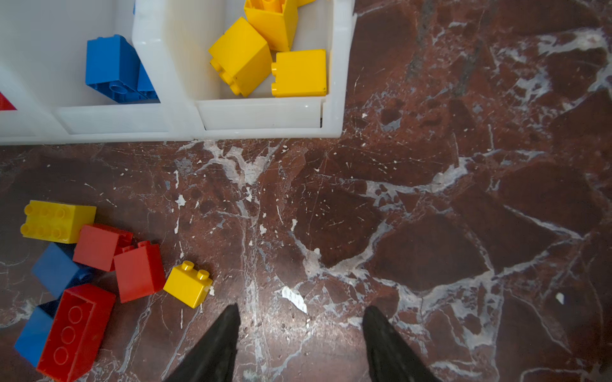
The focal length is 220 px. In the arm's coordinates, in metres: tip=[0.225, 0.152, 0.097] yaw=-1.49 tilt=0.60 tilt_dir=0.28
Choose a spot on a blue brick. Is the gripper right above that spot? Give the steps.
Blue brick: at (113, 61)
Where the gripper would land: (311, 268)
Gap right in the picture ≈ -0.163 m
Gap up in the picture ≈ 0.166 m
Picture right, in the arm's axes = (cos(yaw), sin(yaw)) = (cos(-1.49), sin(-1.49)) = (0.081, -0.997)
Picture up, in the arm's axes = (-sin(yaw), cos(yaw)) = (0.997, 0.081)
Move = gap right × picture right + gap up × picture up = -0.163 × (0.081, -0.997) + 0.166 × (0.997, 0.081) = (0.152, 0.176) m
Target = tip + move = (0.225, 0.152) + (0.152, 0.176) = (0.377, 0.328) m
Length of the move = √(0.152² + 0.176²) = 0.233 m
Lined up (within 0.02 m)? 0.233 ≥ 0.02, so no
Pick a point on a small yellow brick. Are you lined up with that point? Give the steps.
Small yellow brick: at (298, 68)
Where the gripper would land: (311, 268)
Gap right in the picture ≈ -0.005 m
Gap up in the picture ≈ 0.147 m
Picture right, in the arm's axes = (cos(yaw), sin(yaw)) = (cos(-1.49), sin(-1.49)) = (0.081, -0.997)
Picture up, in the arm's axes = (-sin(yaw), cos(yaw)) = (0.997, 0.081)
Move = gap right × picture right + gap up × picture up = -0.005 × (0.081, -0.997) + 0.147 × (0.997, 0.081) = (0.146, 0.017) m
Target = tip + move = (0.225, 0.152) + (0.146, 0.017) = (0.371, 0.169) m
Length of the move = √(0.146² + 0.017²) = 0.147 m
Lined up (within 0.02 m)? 0.147 ≥ 0.02, so no
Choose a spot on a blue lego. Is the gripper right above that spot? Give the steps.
Blue lego: at (58, 272)
Where the gripper would land: (311, 268)
Gap right in the picture ≈ -0.225 m
Gap up in the picture ≈ -0.004 m
Picture right, in the arm's axes = (cos(yaw), sin(yaw)) = (cos(-1.49), sin(-1.49)) = (0.081, -0.997)
Picture up, in the arm's axes = (-sin(yaw), cos(yaw)) = (0.997, 0.081)
Move = gap right × picture right + gap up × picture up = -0.225 × (0.081, -0.997) + (-0.004) × (0.997, 0.081) = (-0.022, 0.224) m
Target = tip + move = (0.225, 0.152) + (-0.022, 0.224) = (0.203, 0.376) m
Length of the move = √((-0.022)² + 0.224²) = 0.225 m
Lined up (within 0.02 m)? 0.225 ≥ 0.02, so no
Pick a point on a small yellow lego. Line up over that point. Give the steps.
Small yellow lego: at (54, 220)
Where the gripper would land: (311, 268)
Gap right in the picture ≈ -0.229 m
Gap up in the picture ≈ 0.040 m
Picture right, in the arm's axes = (cos(yaw), sin(yaw)) = (cos(-1.49), sin(-1.49)) = (0.081, -0.997)
Picture up, in the arm's axes = (-sin(yaw), cos(yaw)) = (0.997, 0.081)
Move = gap right × picture right + gap up × picture up = -0.229 × (0.081, -0.997) + 0.040 × (0.997, 0.081) = (0.021, 0.232) m
Target = tip + move = (0.225, 0.152) + (0.021, 0.232) = (0.246, 0.384) m
Length of the move = √(0.021² + 0.232²) = 0.233 m
Lined up to begin with (within 0.02 m)? 0.233 ≥ 0.02, so no
